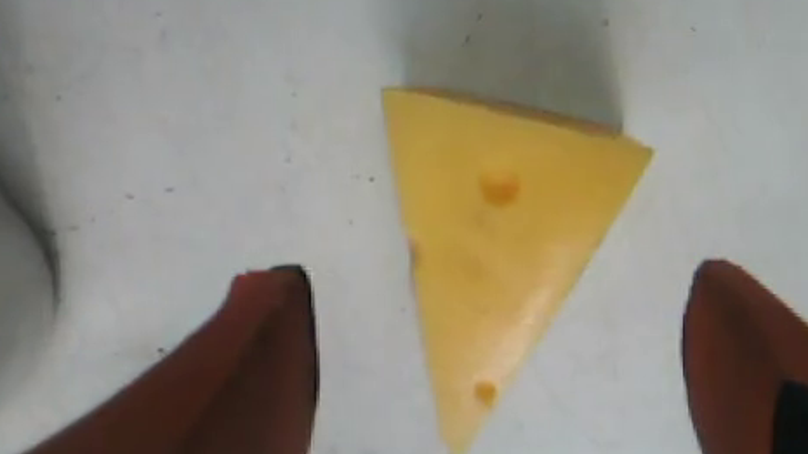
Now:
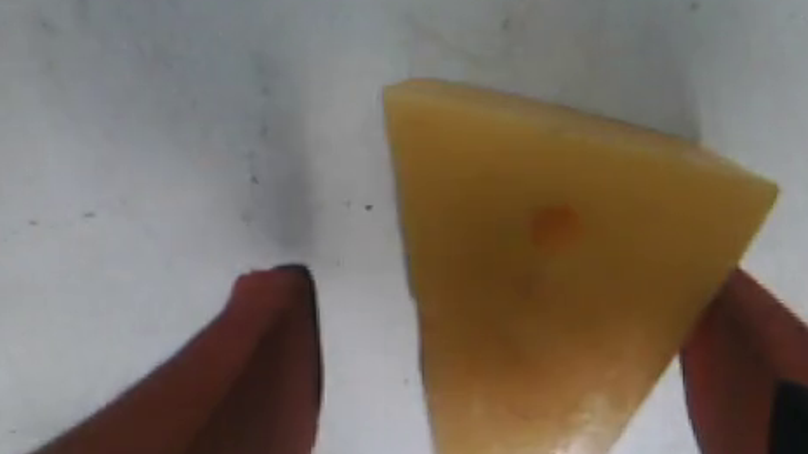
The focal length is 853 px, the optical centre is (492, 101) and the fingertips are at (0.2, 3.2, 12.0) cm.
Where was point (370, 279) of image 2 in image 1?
[375, 232]
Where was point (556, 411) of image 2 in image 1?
[505, 310]
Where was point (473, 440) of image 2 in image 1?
[448, 331]
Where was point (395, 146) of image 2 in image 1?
[390, 133]
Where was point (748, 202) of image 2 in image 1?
[631, 161]
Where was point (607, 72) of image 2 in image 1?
[543, 74]
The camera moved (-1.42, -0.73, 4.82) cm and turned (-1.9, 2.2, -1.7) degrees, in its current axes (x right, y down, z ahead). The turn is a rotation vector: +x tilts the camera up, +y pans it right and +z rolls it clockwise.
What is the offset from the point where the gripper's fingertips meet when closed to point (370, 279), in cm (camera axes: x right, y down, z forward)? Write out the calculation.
Match in image 1: (375, 232)
Lens distortion: small
Corrected for the turn = (375, 232) rotated by (1.9, -2.2, 1.7) degrees = (339, 200)
Parallax in y = 200 - 279 = -79 px
Pixels from centre = 200 - 101 = 99 px
Depth = (focal length · move down - pixels from centre · move ahead) / parallax = (853 · (-0.73) - 99 · 4.82) / (-79) = (-622.69 - 477.18) / (-79) = -1099.87 / (-79) = 13.9 cm
Right of the camera = (x - centre x) · depth / focal length = (370 - 492) · 13.9 / 853 = -2.0 cm
Down from the camera = (y - centre y) · depth / focal length = (279 - 101) · 13.9 / 853 = 2.9 cm
From the fingertips = (right, down, depth) - fingertips = (-2.0, 2.9, 13.9) - (0.2, 3.2, 12.0) = (-2.2, -0.3, 1.9) cm
Would the fingertips close on that exact spot? no
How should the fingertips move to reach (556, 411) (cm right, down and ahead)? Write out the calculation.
Match in image 1: (505, 310)
Lens distortion: small
Corrected for the turn = (505, 310) rotated by (1.9, -2.2, 1.7) degrees = (467, 280)
Parallax in y = 280 - 411 = -131 px
Pixels from centre = 280 - 101 = 179 px
Depth = (focal length · move down - pixels from centre · move ahead) / parallax = (853 · (-0.73) - 179 · 4.82) / (-131) = (-622.69 - 862.78) / (-131) = -1485.47 / (-131) = 11.3 cm
Right of the camera = (x - centre x) · depth / focal length = (556 - 492) · 11.3 / 853 = 0.8 cm
Down from the camera = (y - centre y) · depth / focal length = (411 - 101) · 11.3 / 853 = 4.1 cm
From the fingertips = (right, down, depth) - fingertips = (0.8, 4.1, 11.3) - (0.2, 3.2, 12.0) = (0.6, 0.9, -0.7) cm
Would the fingertips close on that exact spot? yes
